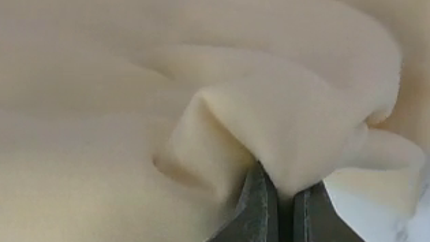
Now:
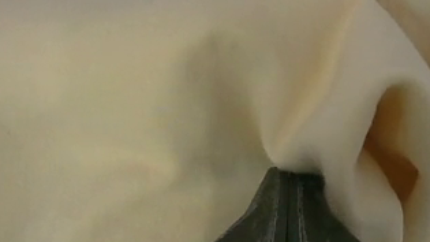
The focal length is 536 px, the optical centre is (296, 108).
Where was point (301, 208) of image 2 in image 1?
on the gripper
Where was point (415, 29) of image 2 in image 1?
out of view
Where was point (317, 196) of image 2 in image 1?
on the gripper
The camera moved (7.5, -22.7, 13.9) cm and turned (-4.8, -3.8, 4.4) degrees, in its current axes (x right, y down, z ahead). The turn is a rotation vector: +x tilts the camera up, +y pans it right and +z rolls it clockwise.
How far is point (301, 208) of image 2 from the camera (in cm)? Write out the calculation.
In image 1: it moves with the camera, so can't triangulate
Estimated depth: about 11.2 cm
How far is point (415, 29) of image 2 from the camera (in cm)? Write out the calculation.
In image 1: out of view, so can't triangulate
Estimated depth: about 14.6 cm
